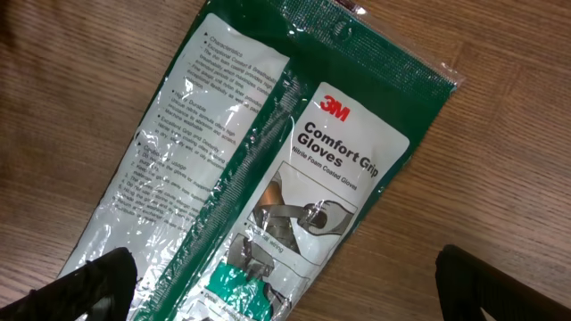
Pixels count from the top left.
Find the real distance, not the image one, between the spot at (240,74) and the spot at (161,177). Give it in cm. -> 7.0 centimeters
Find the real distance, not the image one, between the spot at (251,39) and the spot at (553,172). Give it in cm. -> 19.5 centimeters
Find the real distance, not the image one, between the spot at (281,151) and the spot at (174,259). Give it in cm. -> 8.6 centimeters
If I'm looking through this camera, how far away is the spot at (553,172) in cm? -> 17.3 centimeters
